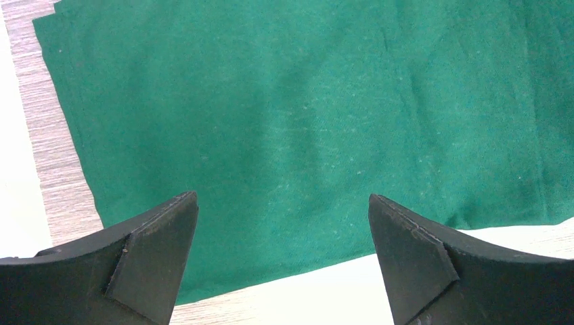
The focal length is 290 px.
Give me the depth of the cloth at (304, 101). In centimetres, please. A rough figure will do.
26 centimetres
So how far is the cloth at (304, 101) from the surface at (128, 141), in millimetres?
163 millimetres
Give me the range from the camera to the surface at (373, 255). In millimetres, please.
273 millimetres
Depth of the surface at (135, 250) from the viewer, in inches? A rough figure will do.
3 inches
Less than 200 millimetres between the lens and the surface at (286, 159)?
no
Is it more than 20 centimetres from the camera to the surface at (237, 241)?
yes
